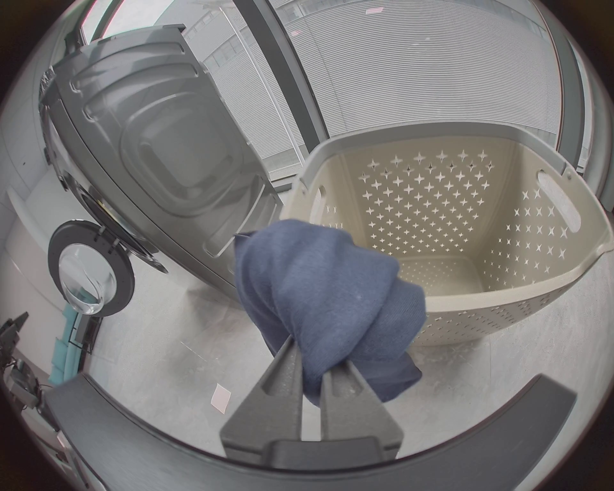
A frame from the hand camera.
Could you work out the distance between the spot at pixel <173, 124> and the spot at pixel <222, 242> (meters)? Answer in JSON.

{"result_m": 0.286}

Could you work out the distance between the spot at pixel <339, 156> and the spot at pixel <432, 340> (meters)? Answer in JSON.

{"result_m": 0.367}

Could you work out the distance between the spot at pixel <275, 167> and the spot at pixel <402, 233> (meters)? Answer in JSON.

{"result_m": 0.889}

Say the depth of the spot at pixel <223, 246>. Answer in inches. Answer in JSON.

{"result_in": 14.6}

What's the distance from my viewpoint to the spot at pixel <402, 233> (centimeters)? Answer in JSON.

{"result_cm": 36.2}

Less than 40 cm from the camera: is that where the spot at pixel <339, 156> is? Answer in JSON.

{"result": true}

